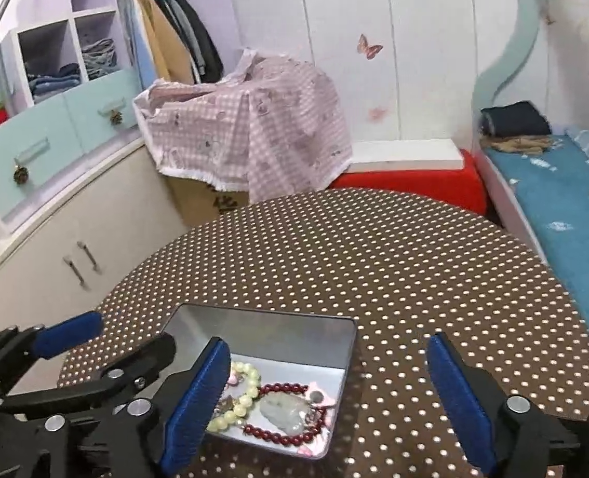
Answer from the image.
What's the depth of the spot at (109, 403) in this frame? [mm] Depth: 96 millimeters.
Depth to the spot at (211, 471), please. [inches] I'd say 7.3 inches.
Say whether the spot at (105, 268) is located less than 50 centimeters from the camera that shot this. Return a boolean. False
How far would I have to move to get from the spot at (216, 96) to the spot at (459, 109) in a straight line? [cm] 118.2 centimeters
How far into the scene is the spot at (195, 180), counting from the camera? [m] Maybe 1.133 meters.
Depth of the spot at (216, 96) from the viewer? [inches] Close to 36.4 inches.
